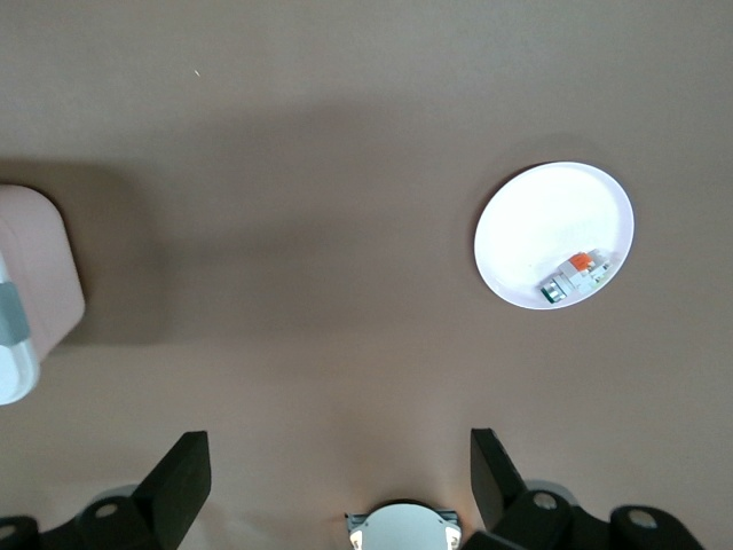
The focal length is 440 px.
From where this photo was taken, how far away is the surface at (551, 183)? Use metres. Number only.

0.509

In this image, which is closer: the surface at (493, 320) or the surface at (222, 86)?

surface at (222, 86)

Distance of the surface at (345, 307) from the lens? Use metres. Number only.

0.591

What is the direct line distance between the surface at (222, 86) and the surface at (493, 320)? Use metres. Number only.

0.435

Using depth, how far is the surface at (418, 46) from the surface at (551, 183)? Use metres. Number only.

0.213

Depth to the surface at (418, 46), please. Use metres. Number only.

0.461

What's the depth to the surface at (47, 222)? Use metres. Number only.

0.512

